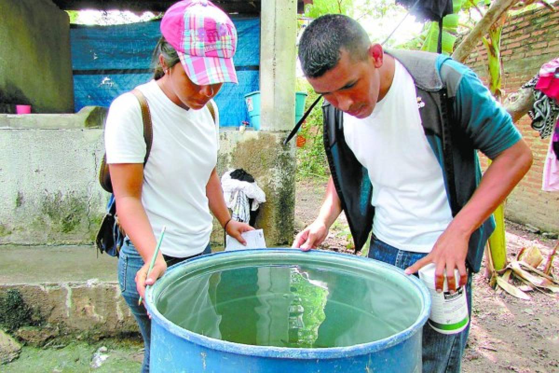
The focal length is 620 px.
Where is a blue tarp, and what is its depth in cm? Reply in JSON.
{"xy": [132, 64], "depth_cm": 383.2}
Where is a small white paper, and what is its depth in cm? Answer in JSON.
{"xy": [249, 239], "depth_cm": 177.1}
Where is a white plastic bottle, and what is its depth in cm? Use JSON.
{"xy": [445, 303], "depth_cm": 140.1}
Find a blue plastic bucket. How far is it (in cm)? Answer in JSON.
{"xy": [256, 107], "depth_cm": 306.3}
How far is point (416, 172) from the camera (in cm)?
152.6
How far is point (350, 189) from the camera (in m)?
1.66
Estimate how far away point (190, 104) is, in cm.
160.9
